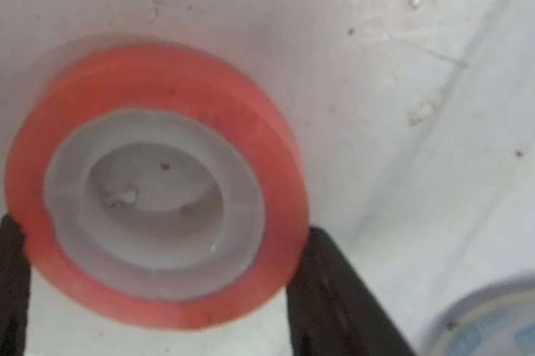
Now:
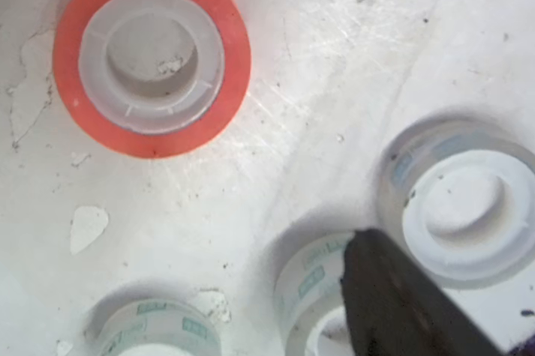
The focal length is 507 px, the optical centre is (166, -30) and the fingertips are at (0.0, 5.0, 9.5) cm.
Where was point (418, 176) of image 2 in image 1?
out of view
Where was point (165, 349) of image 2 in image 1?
out of view
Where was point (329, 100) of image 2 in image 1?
[356, 251]
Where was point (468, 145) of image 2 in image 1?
out of view
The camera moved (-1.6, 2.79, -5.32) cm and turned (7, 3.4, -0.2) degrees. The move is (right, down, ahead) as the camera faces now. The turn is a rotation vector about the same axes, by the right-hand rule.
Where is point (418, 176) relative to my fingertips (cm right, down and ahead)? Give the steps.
In image 1: out of view, so can't triangulate
Depth ≈ 14.2 cm
Right of the camera ≈ 7.1 cm
Down from the camera ≈ 5.4 cm
From the fingertips = (right, down, depth) - fingertips = (7.1, 5.4, 14.2) - (0.0, 5.0, 9.5) = (7.1, 0.4, 4.7) cm
Would the fingertips close on that exact spot? no
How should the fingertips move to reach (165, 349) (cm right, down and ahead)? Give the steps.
In image 1: out of view, so can't triangulate
Depth ≈ 15.3 cm
Right of the camera ≈ 0.0 cm
Down from the camera ≈ 10.7 cm
From the fingertips = (right, down, depth) - fingertips = (0.0, 10.7, 15.3) - (0.0, 5.0, 9.5) = (0.0, 5.7, 5.8) cm
Would the fingertips close on that exact spot? no
